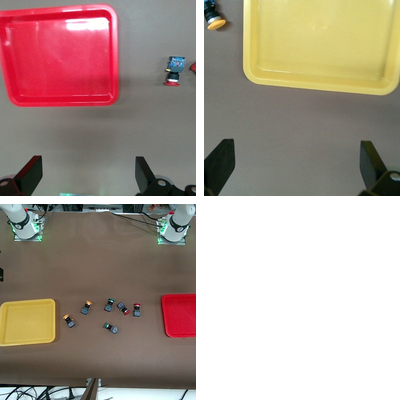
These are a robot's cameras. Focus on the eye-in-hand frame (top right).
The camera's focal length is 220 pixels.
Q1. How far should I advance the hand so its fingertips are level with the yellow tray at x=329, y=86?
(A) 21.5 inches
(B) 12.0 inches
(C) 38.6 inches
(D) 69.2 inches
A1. (B)

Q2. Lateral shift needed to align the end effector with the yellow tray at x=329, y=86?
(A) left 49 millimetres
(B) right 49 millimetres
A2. (B)

